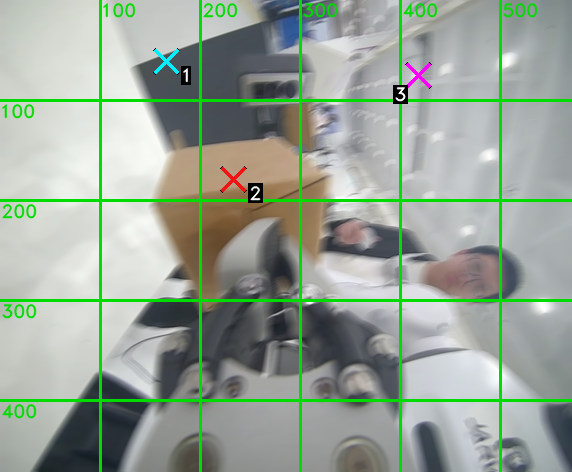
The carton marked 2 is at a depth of 113 mm.
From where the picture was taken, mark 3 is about 5134 mm away.
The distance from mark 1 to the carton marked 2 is 1148 mm.
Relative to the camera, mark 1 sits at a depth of 868 mm.
